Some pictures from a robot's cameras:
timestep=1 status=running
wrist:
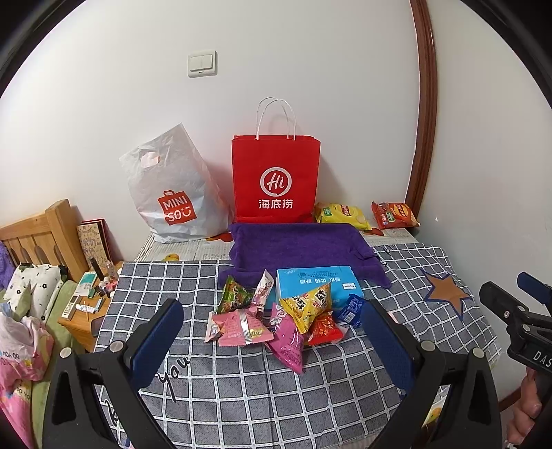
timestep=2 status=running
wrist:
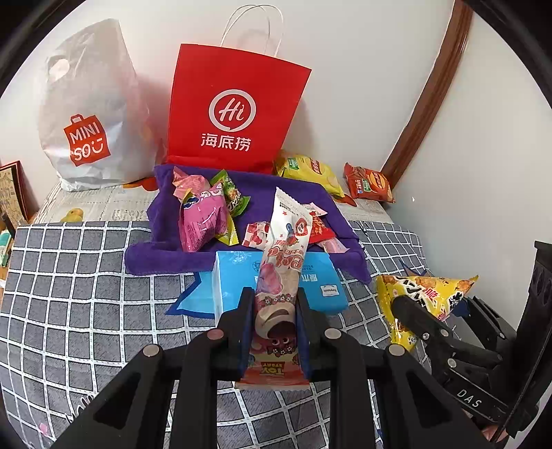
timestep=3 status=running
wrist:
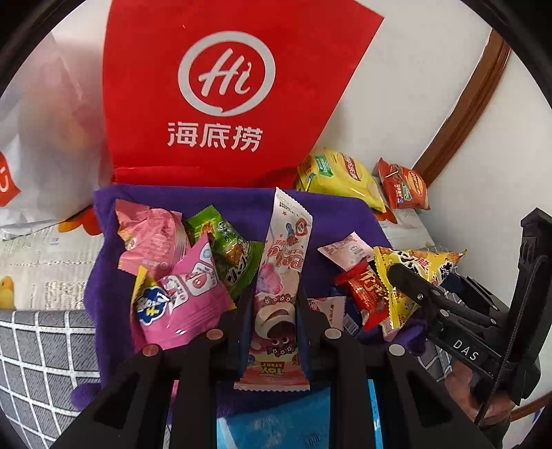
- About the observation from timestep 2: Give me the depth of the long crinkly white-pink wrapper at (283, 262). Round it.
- approx. 5 in
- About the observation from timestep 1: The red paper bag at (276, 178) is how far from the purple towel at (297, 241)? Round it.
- approx. 7 in
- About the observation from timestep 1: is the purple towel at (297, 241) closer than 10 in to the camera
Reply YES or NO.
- NO
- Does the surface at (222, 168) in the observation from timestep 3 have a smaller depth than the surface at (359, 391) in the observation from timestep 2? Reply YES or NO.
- NO
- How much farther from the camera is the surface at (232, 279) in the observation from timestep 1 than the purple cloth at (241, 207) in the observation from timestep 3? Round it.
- 6 in
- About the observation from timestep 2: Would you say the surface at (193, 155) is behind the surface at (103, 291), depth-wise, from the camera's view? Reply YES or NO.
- YES
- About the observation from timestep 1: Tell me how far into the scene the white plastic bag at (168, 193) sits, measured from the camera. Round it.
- approx. 19 in
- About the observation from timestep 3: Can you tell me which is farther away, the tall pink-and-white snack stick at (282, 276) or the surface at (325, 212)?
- the surface at (325, 212)
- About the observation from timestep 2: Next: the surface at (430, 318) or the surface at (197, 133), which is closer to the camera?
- the surface at (430, 318)
